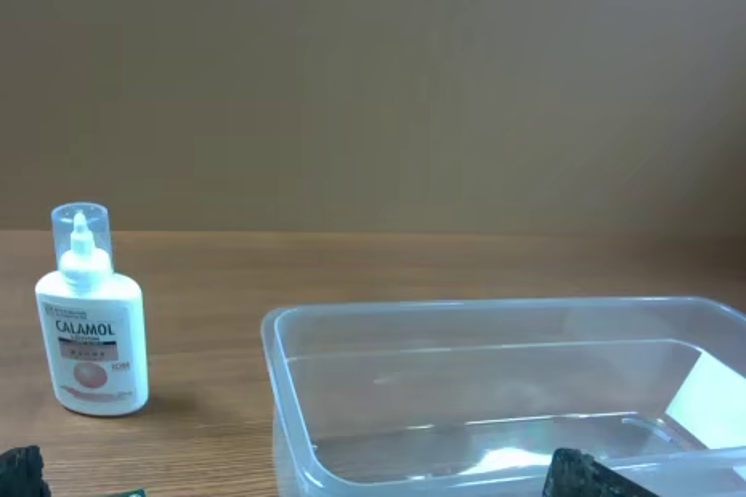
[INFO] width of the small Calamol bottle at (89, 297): 60 mm
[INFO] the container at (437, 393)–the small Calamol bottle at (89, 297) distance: 227 mm
